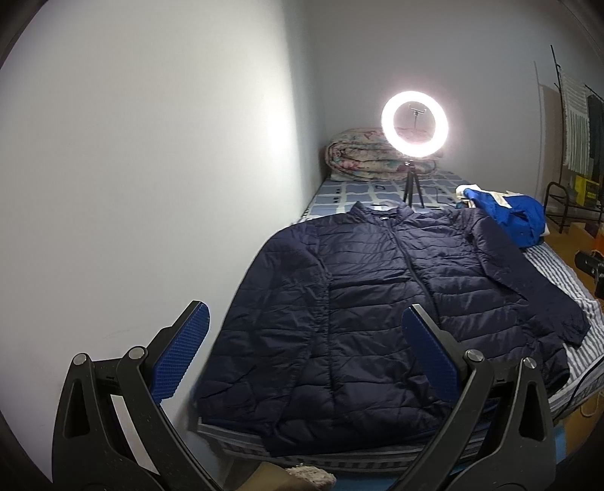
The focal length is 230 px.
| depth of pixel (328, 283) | 46.2 centimeters |
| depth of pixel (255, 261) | 53.6 centimeters |
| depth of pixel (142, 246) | 23.1 centimeters |
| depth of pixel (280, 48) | 61.6 centimeters |
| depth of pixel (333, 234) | 68.7 centimeters |
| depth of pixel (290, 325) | 37.5 centimeters |
